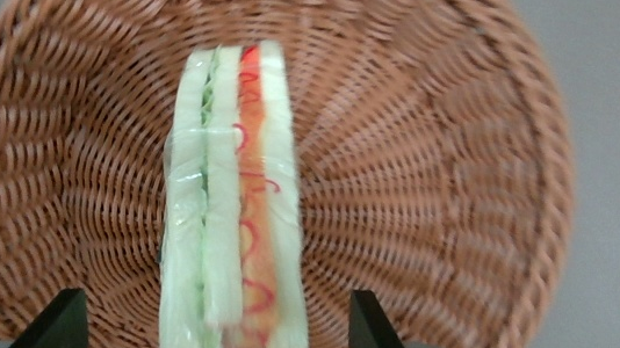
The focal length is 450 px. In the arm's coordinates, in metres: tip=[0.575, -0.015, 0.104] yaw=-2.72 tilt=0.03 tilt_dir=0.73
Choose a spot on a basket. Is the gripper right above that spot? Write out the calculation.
Basket: pixel (426, 160)
Where the gripper would land: (221, 297)
Offset right in the image ≈ 0.104 m
Offset up in the image ≈ 0.031 m
Image right, in the arm's axes = (cos(yaw), sin(yaw)) = (cos(-2.72), sin(-2.72)) = (-0.912, -0.409)
Image up, in the arm's axes = (-sin(yaw), cos(yaw)) = (0.409, -0.912)
Move = offset right × image right + offset up × image up = 0.104 × (-0.912, -0.409) + 0.031 × (0.409, -0.912) = (-0.082, -0.071) m
New position = tip + move = (0.575, -0.015) + (-0.082, -0.071) = (0.493, -0.086) m
Distance to move = √((-0.082)² + (-0.071)²) = 0.108 m
Lined up (within 0.02 m)? 0.108 ≥ 0.02, so no
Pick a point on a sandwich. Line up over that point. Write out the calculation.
Sandwich: pixel (230, 230)
Where the gripper would land: (221, 297)
Offset right in the image ≈ 0.004 m
Offset up in the image ≈ 0.027 m
Image right, in the arm's axes = (cos(yaw), sin(yaw)) = (cos(-2.72), sin(-2.72)) = (-0.912, -0.409)
Image up, in the arm's axes = (-sin(yaw), cos(yaw)) = (0.409, -0.912)
Move = offset right × image right + offset up × image up = 0.004 × (-0.912, -0.409) + 0.027 × (0.409, -0.912) = (0.007, -0.026) m
New position = tip + move = (0.575, -0.015) + (0.007, -0.026) = (0.582, -0.041) m
Distance to move = √(0.007² + (-0.026)²) = 0.027 m
Lined up before the move (within 0.02 m)? 0.027 ≥ 0.02, so no
